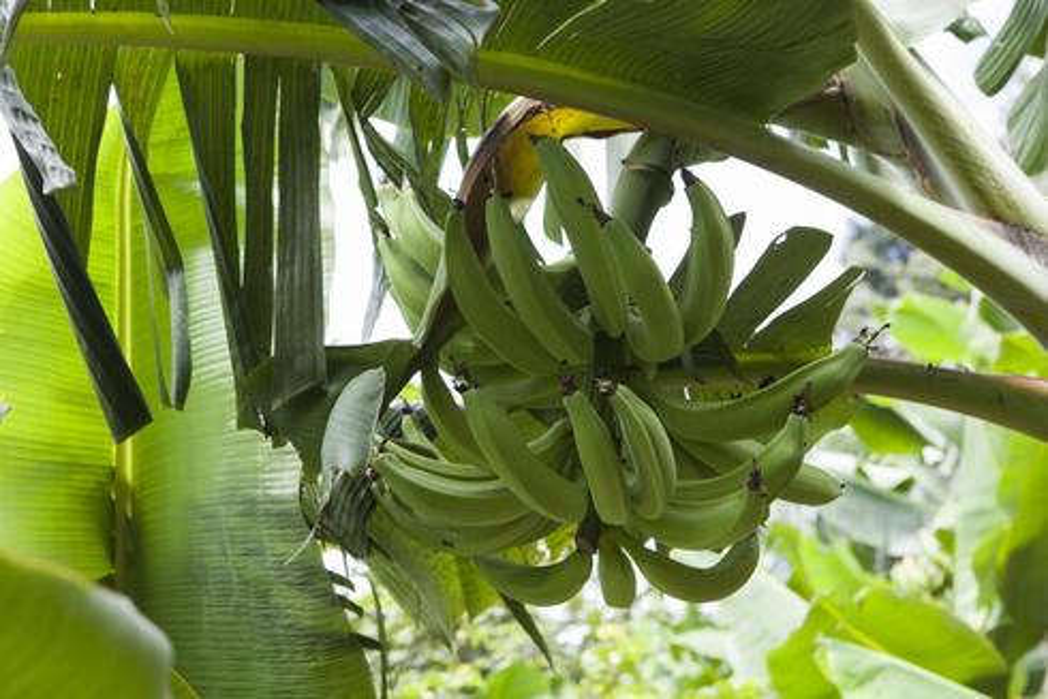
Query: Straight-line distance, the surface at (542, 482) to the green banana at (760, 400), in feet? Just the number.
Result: 0.7
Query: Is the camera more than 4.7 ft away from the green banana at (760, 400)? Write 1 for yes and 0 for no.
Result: 1
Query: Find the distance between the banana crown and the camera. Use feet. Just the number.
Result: 6.5
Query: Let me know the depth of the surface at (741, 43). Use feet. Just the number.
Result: 6.6
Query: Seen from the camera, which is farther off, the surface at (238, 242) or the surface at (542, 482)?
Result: surface at (238, 242)
